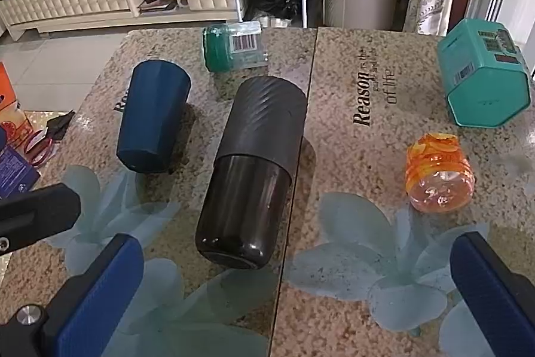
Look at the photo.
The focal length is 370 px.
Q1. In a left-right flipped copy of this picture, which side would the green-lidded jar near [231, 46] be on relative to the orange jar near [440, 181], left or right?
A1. Right.

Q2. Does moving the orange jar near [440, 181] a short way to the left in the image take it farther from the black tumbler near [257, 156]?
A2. No.

